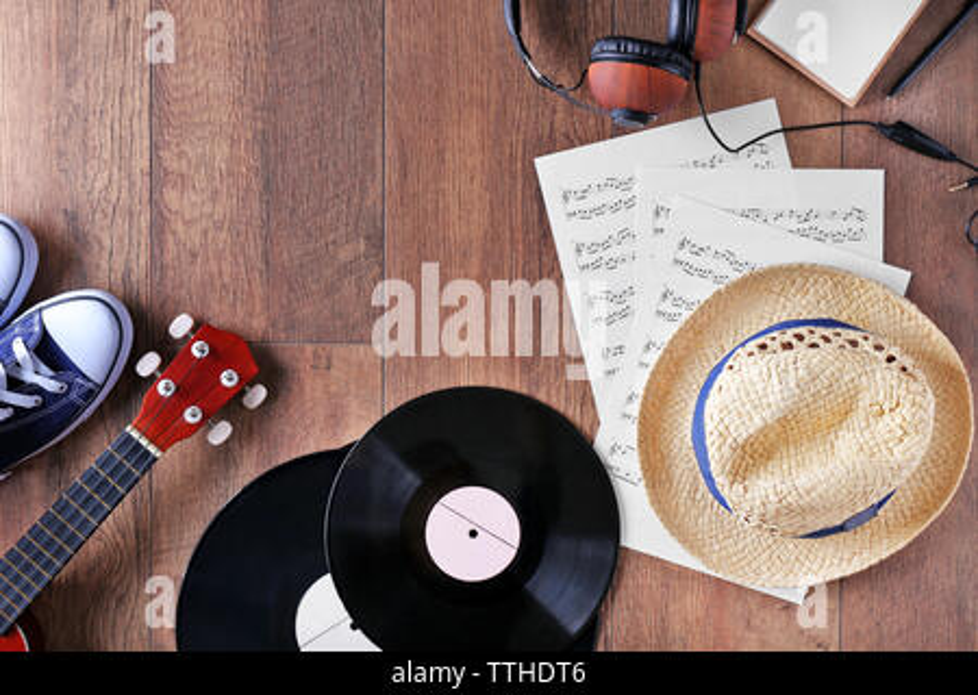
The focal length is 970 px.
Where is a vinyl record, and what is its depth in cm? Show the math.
Position in the image: (472, 526)
Endpoints: (327, 524), (618, 531)
Apparent size = √((618 - 327)² + (531 - 524)²) = 291 px
True size ≈ 24.9 cm
Depth = focal length × true size / apparent size = 970 × 24.9 / 291 = 83.0 cm
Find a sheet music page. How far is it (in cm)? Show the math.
Position in the image: (674, 302)
Endpoints: (622, 541), (748, 220)
Apparent size = √((748 - 622)² + (541 - 220)²) = 345 px
True size ≈ 30.4 cm
Depth = focal length × true size / apparent size = 970 × 30.4 / 345 = 85.5 cm
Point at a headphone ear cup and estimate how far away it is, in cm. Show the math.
Position in the image: (637, 74)
Endpoints: (587, 70), (687, 81)
Apparent size = √((687 - 587)² + (81 - 70)²) = 101 px
True size ≈ 8.0 cm
Depth = focal length × true size / apparent size = 970 × 8.0 / 101 = 76.8 cm
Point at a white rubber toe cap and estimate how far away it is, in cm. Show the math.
Position in the image: (90, 333)
Endpoints: (61, 298), (116, 370)
Apparent size = √((116 - 61)² + (370 - 298)²) = 91 px
True size ≈ 7.9 cm
Depth = focal length × true size / apparent size = 970 × 7.9 / 91 = 84.2 cm
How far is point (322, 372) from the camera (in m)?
0.869
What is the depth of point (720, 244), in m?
0.850
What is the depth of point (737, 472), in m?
0.708
